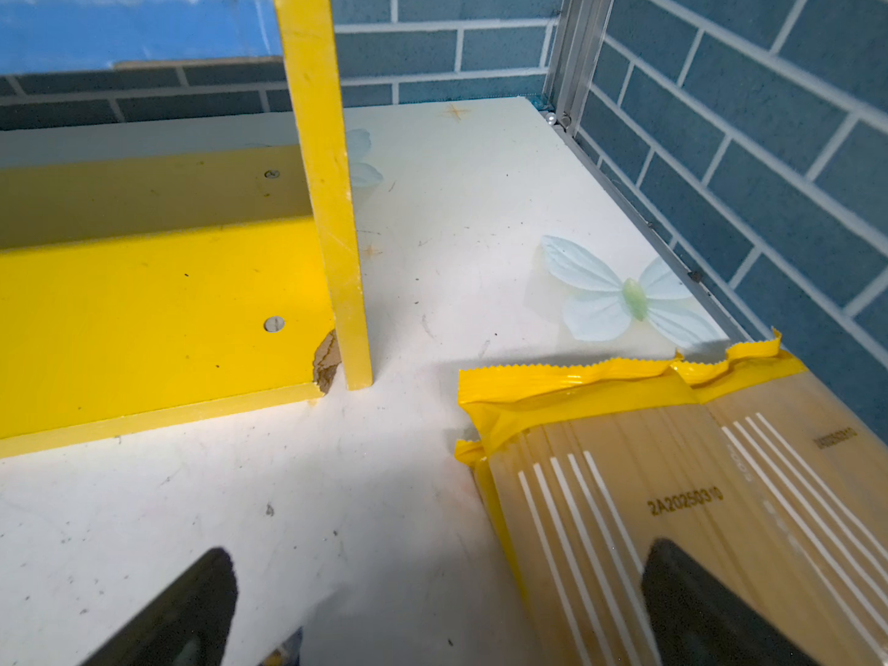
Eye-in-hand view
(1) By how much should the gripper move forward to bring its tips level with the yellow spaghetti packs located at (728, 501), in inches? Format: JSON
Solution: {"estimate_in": 1.2}
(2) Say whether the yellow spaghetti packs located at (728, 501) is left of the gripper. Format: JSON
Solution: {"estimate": false}
